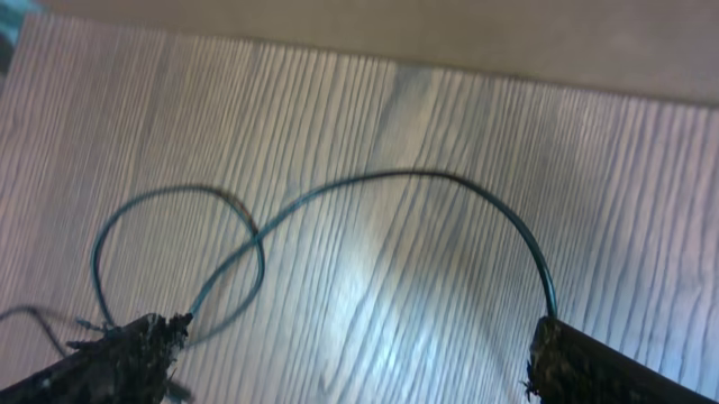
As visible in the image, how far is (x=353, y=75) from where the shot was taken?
29.0 cm

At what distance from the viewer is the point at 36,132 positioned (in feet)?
1.126

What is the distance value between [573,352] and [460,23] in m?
0.197

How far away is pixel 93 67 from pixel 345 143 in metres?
0.255

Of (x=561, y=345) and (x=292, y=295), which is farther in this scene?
(x=292, y=295)

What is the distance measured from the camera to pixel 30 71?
1.150 ft

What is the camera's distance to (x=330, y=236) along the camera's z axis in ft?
0.926

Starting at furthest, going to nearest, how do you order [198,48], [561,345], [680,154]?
1. [198,48]
2. [680,154]
3. [561,345]

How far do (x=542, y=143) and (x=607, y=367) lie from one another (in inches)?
8.71

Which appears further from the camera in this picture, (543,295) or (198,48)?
(198,48)

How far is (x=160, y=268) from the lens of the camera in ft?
1.007

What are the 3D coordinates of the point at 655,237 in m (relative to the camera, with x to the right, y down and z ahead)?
(0.200, 0.025, 0.241)

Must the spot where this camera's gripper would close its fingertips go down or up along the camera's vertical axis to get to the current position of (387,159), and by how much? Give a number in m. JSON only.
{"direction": "up", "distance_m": 0.065}

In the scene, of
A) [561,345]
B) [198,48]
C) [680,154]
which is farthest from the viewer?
[198,48]

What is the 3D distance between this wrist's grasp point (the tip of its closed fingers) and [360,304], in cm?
18.4

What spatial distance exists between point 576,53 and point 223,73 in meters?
0.265

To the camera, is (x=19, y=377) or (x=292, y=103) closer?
(x=292, y=103)

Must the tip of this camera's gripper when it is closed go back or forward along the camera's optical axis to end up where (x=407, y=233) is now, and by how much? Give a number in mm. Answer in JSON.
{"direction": "forward", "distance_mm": 177}

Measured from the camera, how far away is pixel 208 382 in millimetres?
290

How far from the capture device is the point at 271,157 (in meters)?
0.297

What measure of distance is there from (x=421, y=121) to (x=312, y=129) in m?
0.086

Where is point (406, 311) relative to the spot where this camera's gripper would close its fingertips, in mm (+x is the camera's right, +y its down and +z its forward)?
(37, 47, 172)

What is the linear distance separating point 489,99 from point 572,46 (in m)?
0.065

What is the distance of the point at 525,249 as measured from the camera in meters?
0.256

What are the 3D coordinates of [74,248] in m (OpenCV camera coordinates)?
(-0.253, 0.044, 0.324)

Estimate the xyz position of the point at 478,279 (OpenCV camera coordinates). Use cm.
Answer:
(8.7, 5.7, 26.0)

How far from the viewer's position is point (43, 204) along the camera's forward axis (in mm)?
335
